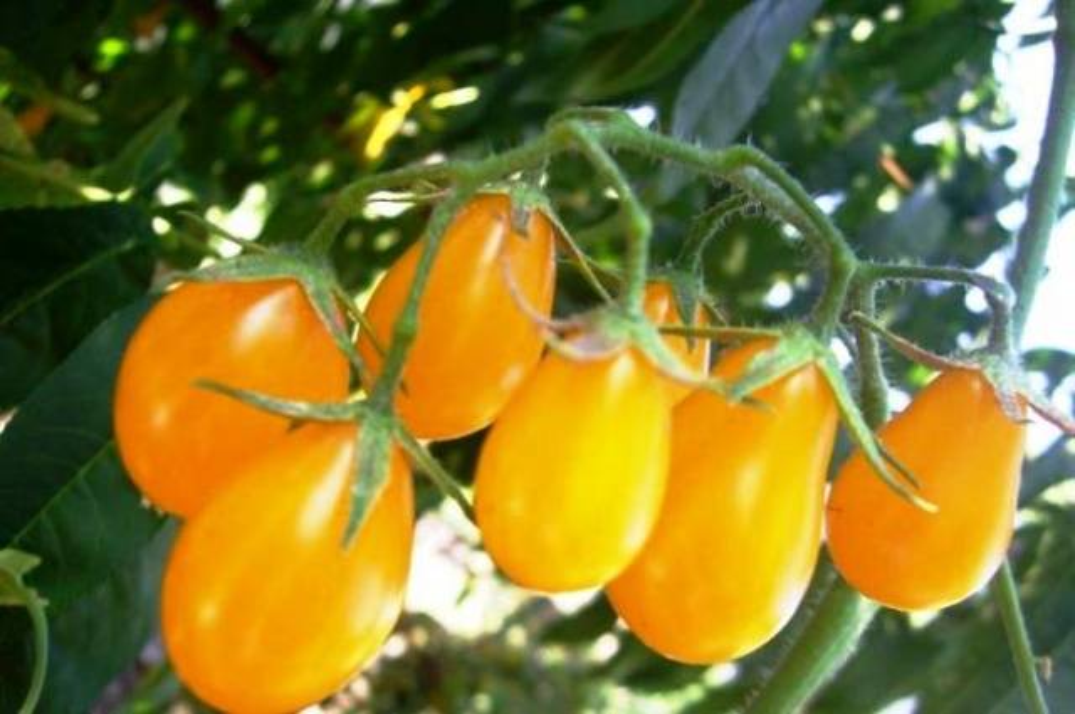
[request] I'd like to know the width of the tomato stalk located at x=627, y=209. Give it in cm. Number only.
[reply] 0.3
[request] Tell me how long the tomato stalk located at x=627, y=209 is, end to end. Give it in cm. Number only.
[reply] 2.8
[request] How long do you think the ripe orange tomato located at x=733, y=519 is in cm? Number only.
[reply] 4.5
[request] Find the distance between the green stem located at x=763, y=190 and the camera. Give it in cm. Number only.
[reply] 34.8
